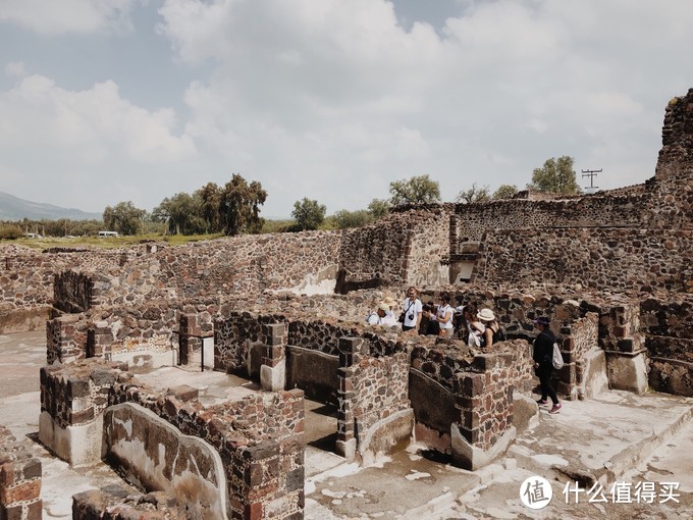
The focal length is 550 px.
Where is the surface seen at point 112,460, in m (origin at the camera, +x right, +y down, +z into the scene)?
(-3.12, 2.68, 7.30)

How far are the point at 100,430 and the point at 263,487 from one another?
145 inches

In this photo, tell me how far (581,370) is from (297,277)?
12.9 metres

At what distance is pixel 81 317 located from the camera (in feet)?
36.4

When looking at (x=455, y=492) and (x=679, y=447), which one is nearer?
(x=455, y=492)

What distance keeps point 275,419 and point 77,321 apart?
623 centimetres

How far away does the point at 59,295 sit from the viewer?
59.4 ft

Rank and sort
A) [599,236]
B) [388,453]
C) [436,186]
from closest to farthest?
[388,453], [599,236], [436,186]

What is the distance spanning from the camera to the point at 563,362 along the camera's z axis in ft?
30.6

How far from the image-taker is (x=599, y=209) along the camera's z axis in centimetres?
2244

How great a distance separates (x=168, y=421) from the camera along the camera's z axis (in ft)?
20.5

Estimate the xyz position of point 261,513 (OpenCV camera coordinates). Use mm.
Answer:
(-768, 2286, 4930)

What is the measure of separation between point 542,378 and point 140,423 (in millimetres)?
6322

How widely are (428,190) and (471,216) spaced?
3366 cm

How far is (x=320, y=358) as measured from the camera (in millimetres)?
9891

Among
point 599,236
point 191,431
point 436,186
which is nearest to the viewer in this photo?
point 191,431

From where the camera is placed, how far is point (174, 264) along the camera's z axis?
58.7 feet

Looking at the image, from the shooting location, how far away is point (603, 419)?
886 cm

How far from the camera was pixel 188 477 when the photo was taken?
575 cm

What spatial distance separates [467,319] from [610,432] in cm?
304

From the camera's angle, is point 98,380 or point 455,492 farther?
point 98,380

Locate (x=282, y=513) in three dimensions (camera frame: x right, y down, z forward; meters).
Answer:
(-0.59, 2.34, 5.05)
